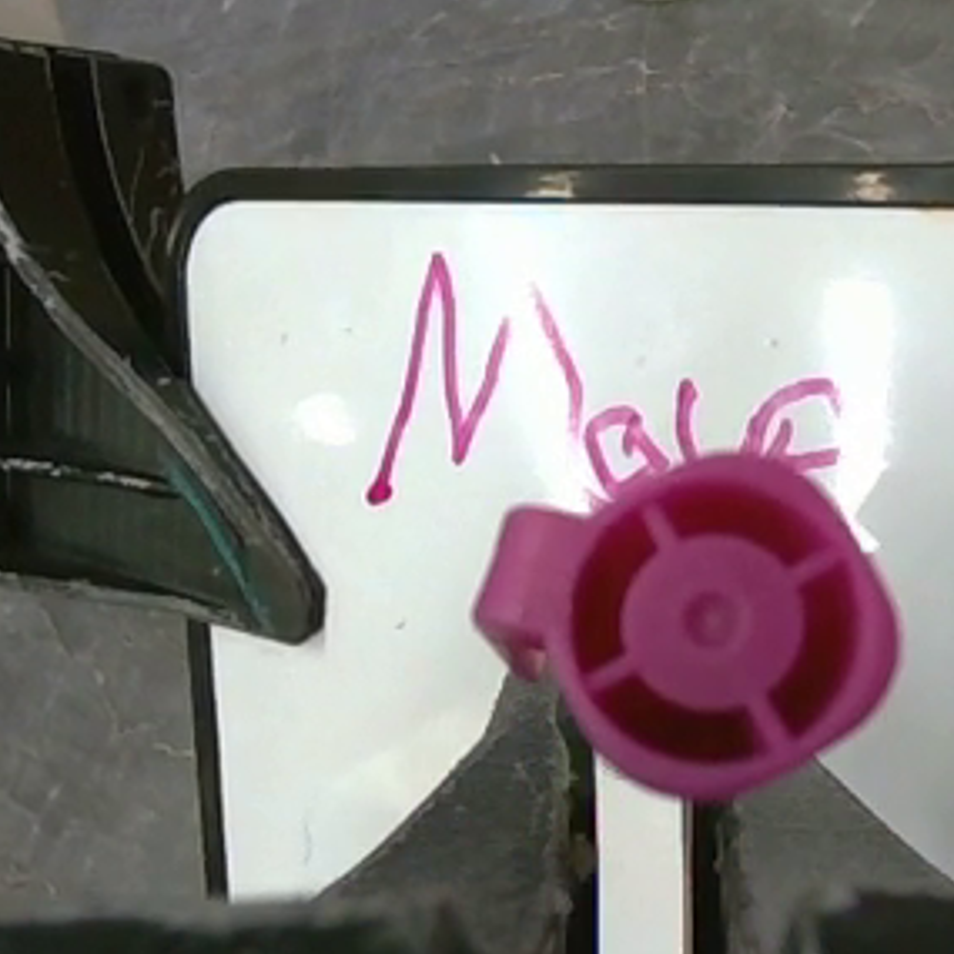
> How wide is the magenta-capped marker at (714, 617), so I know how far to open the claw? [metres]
approx. 0.017 m
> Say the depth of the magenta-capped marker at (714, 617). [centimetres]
approx. 6.7 cm
